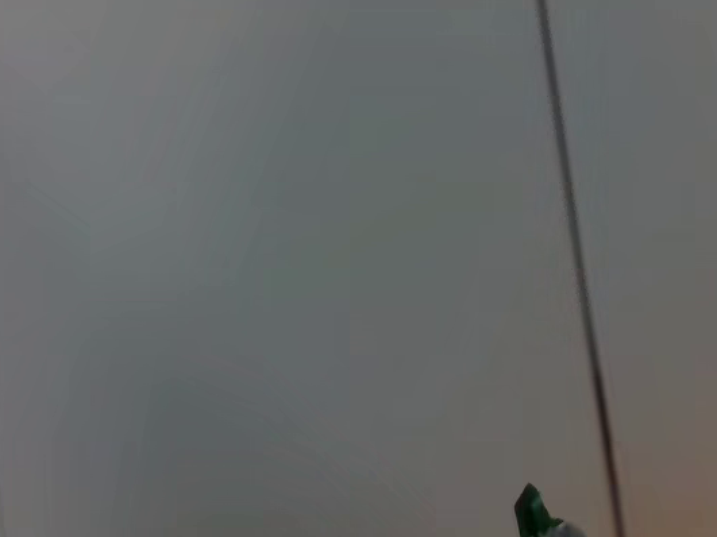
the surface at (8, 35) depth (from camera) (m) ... 0.490
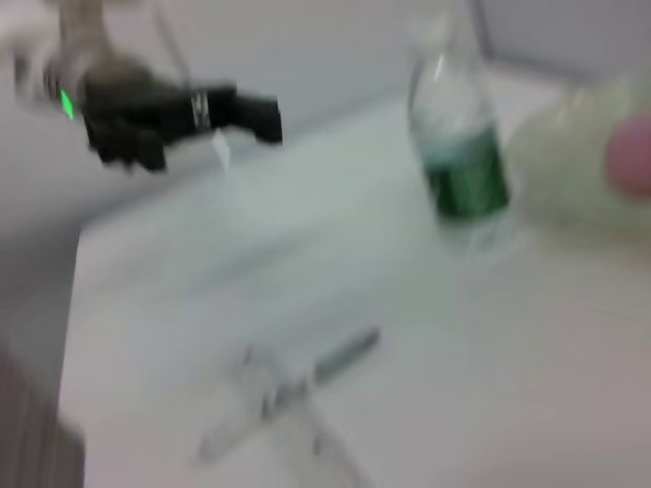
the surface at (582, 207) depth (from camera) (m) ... 0.440
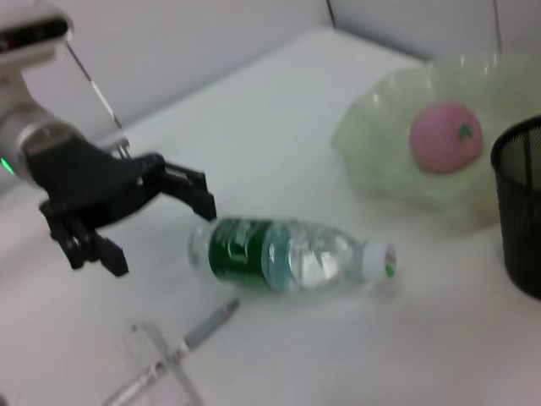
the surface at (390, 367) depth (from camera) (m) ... 0.349
